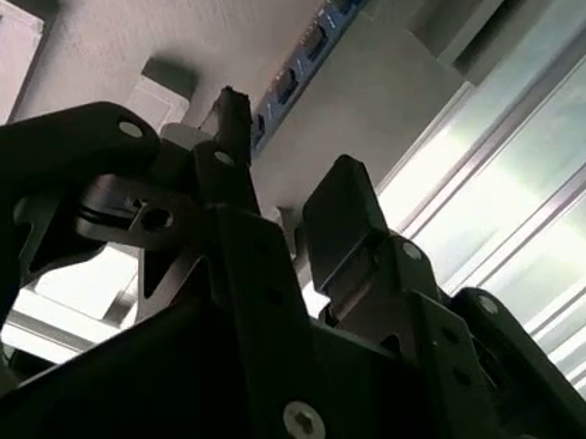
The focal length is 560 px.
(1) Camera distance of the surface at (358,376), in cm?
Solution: roughly 8.6 cm
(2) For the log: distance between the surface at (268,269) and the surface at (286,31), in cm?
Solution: roughly 10.3 cm
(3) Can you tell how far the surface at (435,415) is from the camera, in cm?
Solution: roughly 7.9 cm
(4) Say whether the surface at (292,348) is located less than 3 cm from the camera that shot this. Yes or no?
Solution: no
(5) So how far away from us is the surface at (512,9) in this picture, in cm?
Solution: roughly 14.7 cm
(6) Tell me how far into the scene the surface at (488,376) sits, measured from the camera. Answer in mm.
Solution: roughly 111 mm
